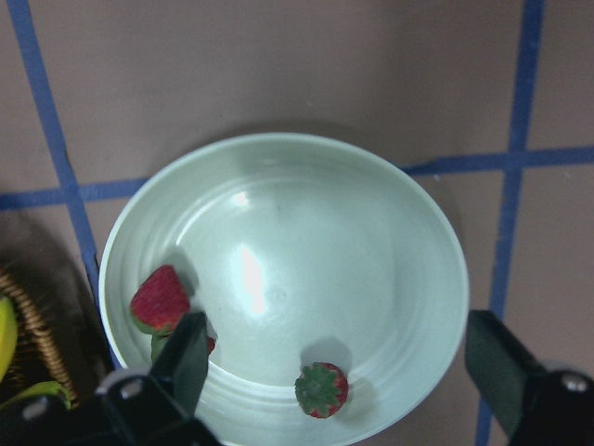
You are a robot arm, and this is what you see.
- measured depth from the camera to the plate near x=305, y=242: 23.8 centimetres
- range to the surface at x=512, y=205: 23.3 centimetres
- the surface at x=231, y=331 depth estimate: 25.9 centimetres
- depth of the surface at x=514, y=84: 21.1 centimetres
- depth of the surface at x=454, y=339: 23.4 centimetres
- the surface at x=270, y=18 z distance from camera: 20.2 centimetres
